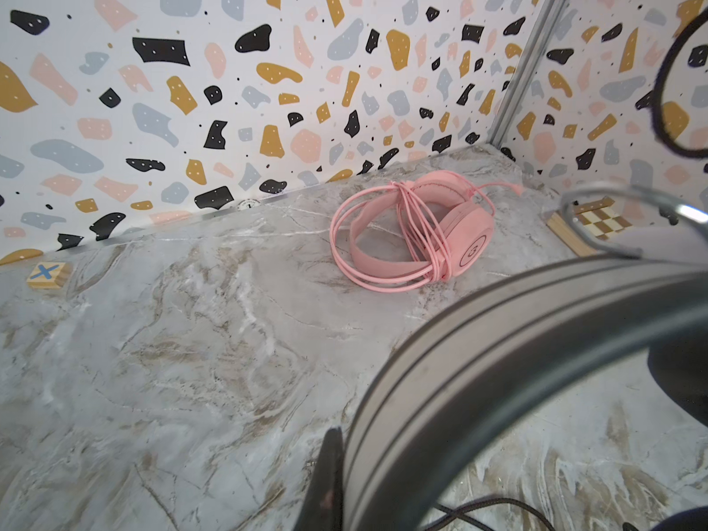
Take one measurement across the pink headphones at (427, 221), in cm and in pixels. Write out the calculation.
True size ≈ 14.9 cm
Endpoints: (417, 180), (442, 280)
Size in pixels = √((442 - 417)² + (280 - 180)²) = 103 px
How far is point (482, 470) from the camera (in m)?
0.302
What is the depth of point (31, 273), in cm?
38.0
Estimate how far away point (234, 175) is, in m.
0.488
